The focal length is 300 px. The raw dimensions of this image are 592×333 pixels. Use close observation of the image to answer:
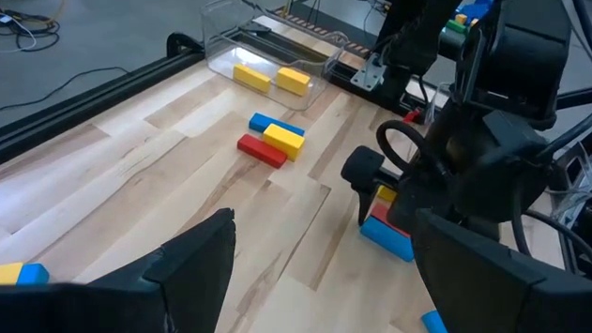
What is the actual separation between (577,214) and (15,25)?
294.0 centimetres

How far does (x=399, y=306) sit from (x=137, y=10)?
2982mm

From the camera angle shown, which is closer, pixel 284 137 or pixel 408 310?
pixel 408 310

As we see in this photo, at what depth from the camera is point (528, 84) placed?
25.2 centimetres

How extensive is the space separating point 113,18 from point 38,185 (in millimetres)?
2564

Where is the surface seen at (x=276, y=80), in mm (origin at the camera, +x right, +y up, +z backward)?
(-38, 167, -591)

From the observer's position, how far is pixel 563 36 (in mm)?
244

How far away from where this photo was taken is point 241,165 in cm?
45.4

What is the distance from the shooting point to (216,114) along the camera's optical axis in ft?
1.698

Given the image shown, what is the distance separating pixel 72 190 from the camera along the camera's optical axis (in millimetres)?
366

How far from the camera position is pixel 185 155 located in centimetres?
44.3

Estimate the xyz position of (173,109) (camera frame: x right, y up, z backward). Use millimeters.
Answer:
(-203, 95, -503)

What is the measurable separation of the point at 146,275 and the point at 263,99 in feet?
1.762

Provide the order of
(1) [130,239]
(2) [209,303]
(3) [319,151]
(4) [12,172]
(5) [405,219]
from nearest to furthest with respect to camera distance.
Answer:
(2) [209,303]
(5) [405,219]
(1) [130,239]
(4) [12,172]
(3) [319,151]

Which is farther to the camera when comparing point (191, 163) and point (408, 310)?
point (191, 163)

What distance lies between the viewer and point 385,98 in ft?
2.103

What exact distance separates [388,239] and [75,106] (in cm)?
48.2

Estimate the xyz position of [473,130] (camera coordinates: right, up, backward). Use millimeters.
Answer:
(147, 30, -250)

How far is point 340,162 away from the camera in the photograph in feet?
1.652

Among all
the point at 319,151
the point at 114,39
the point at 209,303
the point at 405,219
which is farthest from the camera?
the point at 114,39

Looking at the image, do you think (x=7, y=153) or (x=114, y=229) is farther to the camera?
(x=7, y=153)

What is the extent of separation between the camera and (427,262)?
0.307ft

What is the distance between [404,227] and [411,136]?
9.6 centimetres
